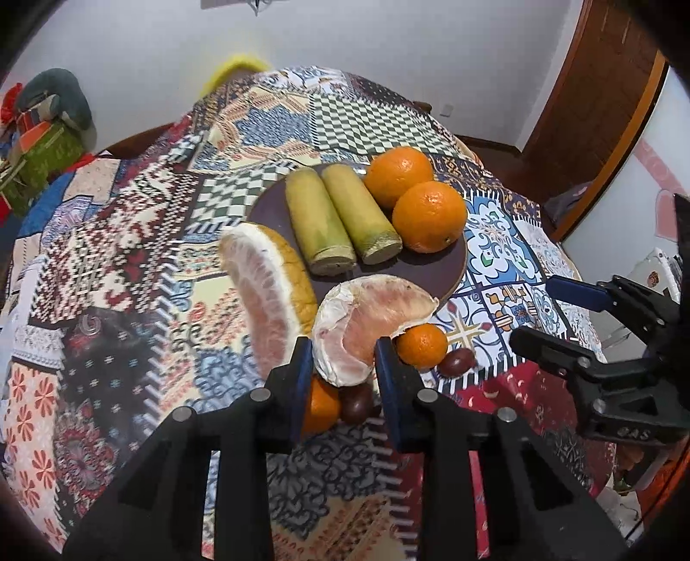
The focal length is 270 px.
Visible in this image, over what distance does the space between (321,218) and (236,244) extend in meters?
0.064

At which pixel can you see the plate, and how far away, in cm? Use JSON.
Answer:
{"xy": [457, 267], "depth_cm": 20.3}

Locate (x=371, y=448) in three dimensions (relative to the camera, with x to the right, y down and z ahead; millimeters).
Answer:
(15, 99, 132)

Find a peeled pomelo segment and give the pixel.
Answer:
(362,319)

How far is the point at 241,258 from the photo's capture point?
16.5 centimetres

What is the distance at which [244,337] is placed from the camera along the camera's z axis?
16.4 centimetres

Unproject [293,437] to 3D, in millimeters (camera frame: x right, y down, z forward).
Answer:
(-16, 48, 69)

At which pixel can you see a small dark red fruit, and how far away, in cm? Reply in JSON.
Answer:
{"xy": [457, 361], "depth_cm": 16.0}

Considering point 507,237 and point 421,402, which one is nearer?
point 421,402

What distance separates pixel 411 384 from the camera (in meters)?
0.085

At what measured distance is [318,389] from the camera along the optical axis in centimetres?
12.6

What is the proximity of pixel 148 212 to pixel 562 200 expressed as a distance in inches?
74.81

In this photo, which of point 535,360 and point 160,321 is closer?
point 535,360

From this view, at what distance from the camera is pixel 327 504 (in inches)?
4.16

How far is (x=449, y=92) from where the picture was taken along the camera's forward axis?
4.197 feet

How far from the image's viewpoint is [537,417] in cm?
14.3

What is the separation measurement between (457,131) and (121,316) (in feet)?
6.691

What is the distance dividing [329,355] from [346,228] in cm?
11.9

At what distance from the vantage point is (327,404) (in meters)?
0.125
